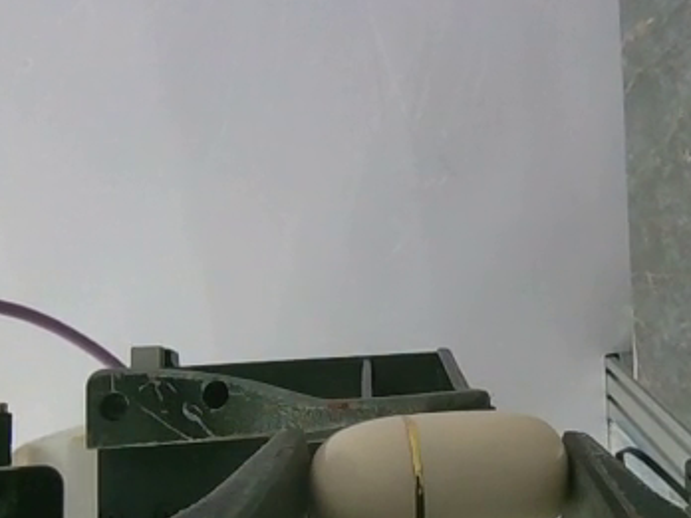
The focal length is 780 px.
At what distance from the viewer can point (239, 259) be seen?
76.7 centimetres

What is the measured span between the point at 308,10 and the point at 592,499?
67.2 cm

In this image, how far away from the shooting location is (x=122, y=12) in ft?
2.366

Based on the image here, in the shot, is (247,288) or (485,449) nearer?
(485,449)

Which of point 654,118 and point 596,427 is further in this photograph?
point 596,427

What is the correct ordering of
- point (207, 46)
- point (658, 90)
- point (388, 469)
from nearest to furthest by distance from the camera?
point (388, 469) < point (658, 90) < point (207, 46)

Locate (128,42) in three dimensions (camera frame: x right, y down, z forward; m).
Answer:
(-0.186, -0.186, 0.726)

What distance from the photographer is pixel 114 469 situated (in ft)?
0.707

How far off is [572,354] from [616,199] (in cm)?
16.7

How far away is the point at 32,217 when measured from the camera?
0.755 m

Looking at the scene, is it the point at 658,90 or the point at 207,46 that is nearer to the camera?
the point at 658,90

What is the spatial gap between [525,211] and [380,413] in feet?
2.053

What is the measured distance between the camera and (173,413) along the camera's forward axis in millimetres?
211

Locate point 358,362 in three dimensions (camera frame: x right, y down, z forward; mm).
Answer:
(4, 30, 225)

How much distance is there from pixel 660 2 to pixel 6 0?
538mm

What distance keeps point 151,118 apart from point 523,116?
1.121 feet

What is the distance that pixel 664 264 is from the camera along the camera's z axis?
61.8 cm

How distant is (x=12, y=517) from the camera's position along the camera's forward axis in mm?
230

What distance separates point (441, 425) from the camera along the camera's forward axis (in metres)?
0.130

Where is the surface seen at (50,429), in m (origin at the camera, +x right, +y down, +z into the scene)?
(-0.289, 0.170, 0.795)

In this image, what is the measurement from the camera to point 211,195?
0.755 m

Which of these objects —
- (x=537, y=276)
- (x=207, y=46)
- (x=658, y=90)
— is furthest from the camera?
(x=537, y=276)

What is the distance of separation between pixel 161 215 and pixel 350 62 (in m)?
0.225
